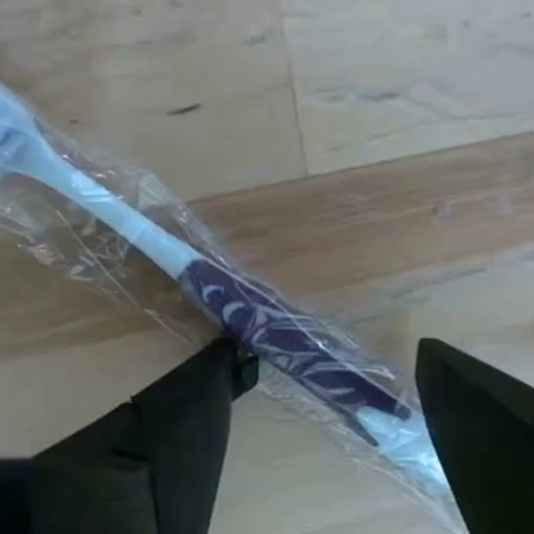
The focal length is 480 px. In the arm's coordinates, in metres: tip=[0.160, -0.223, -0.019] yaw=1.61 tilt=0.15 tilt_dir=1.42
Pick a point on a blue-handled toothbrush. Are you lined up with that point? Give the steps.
Blue-handled toothbrush: pixel (140, 239)
Spot straight below the gripper: (319, 355)
Error right in the image ≈ -0.035 m
Error up in the image ≈ 0.033 m
Image right, in the arm's axes = (cos(yaw), sin(yaw)) = (cos(1.61), sin(1.61)) = (-0.039, 0.999)
Image up, in the arm's axes = (-sin(yaw), cos(yaw)) = (-0.999, -0.039)
Move = error right × image right + error up × image up = -0.035 × (-0.039, 0.999) + 0.033 × (-0.999, -0.039) = (-0.032, -0.036) m
New position = tip + move = (0.160, -0.223) + (-0.032, -0.036) = (0.128, -0.259) m
Length of the move = √((-0.032)² + (-0.036)²) = 0.048 m
Lined up (within 0.02 m)? 0.048 ≥ 0.02, so no
